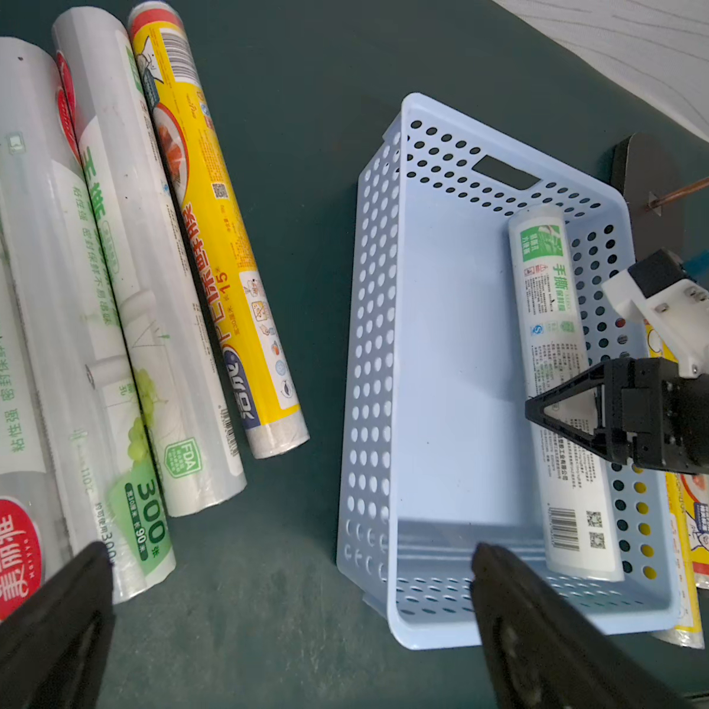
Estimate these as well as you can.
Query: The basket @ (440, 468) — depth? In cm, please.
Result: Looks like 33.2 centimetres.
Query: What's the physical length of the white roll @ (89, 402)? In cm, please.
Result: Approximately 29.4 centimetres.
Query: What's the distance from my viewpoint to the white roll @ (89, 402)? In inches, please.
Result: 8.1 inches or so.
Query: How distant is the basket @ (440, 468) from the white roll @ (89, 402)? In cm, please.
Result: ~26.8 centimetres
